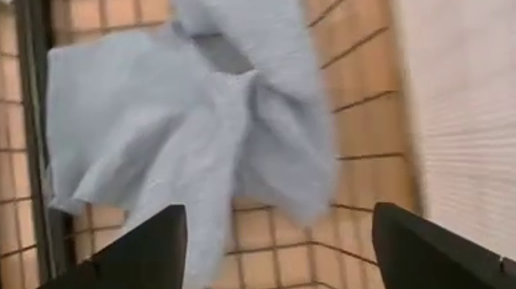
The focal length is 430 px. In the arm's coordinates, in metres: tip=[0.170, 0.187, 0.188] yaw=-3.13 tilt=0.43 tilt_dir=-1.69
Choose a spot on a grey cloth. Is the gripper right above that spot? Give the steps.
Grey cloth: at (194, 111)
Where the gripper would land: (237, 193)
Gap right in the image ≈ -0.028 m
Gap up in the image ≈ 0.054 m
Image right, in the arm's axes = (cos(yaw), sin(yaw)) = (cos(-3.13), sin(-3.13)) = (-1.000, -0.012)
Image up, in the arm's axes = (-sin(yaw), cos(yaw)) = (0.012, -1.000)
Move = gap right × image right + gap up × image up = -0.028 × (-1.000, -0.012) + 0.054 × (0.012, -1.000) = (0.029, -0.054) m
New position = tip + move = (0.170, 0.187) + (0.029, -0.054) = (0.199, 0.133) m
Distance to move = √(0.029² + (-0.054)²) = 0.061 m
Lined up (within 0.02 m)? 0.061 ≥ 0.02, so no
